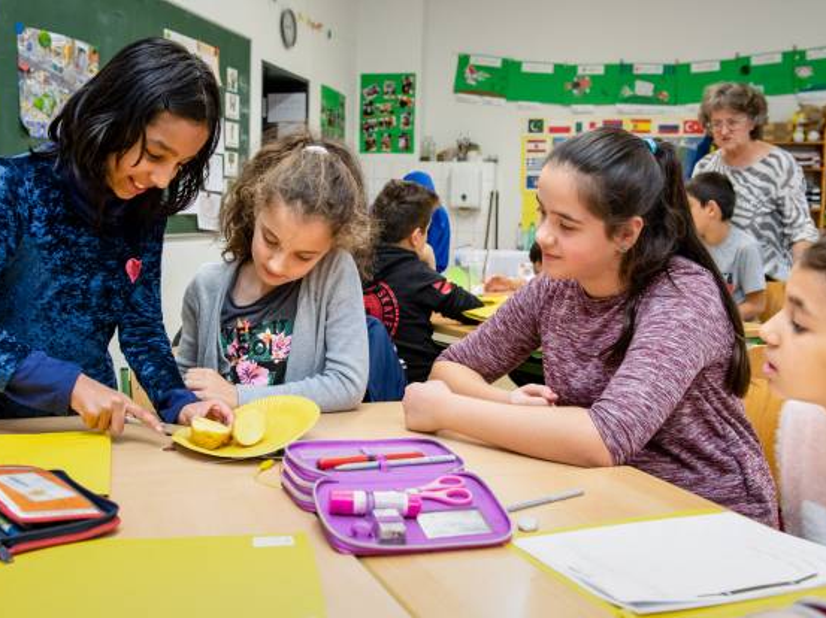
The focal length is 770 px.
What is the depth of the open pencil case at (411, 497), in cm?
92.3
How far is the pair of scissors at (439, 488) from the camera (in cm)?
95.5
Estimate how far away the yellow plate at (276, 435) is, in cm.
120.3
